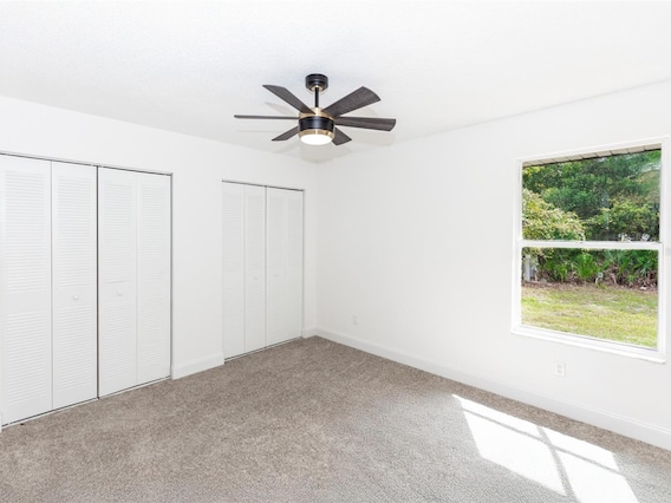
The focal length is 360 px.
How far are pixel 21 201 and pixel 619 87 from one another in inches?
176

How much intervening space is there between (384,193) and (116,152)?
107 inches

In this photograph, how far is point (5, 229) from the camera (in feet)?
8.56

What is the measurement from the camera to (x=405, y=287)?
3981 millimetres

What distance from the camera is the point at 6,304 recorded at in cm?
264

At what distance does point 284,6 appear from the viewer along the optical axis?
63.9 inches

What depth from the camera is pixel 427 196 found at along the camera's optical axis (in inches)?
148

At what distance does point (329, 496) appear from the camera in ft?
6.49

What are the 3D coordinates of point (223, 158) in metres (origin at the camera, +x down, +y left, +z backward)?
(-1.02, 1.23, -3.89)

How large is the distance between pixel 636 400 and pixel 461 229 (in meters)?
1.82

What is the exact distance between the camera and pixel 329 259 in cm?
484

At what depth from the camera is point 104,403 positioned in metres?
3.02

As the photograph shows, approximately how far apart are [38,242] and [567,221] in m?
4.28

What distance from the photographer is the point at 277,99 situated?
265 centimetres

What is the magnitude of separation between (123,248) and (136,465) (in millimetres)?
1839

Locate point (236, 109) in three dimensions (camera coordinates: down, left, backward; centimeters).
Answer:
(-116, 80, -288)

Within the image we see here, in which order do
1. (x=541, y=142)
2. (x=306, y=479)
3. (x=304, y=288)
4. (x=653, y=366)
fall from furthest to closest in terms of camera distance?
(x=304, y=288) → (x=541, y=142) → (x=653, y=366) → (x=306, y=479)

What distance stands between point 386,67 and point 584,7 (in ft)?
3.28

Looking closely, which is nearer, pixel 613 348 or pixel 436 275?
pixel 613 348

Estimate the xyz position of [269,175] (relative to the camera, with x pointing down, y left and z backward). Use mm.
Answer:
(-930, 804, -4342)

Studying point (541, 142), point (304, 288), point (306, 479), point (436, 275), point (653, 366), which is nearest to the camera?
point (306, 479)

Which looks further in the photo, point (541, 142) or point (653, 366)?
point (541, 142)
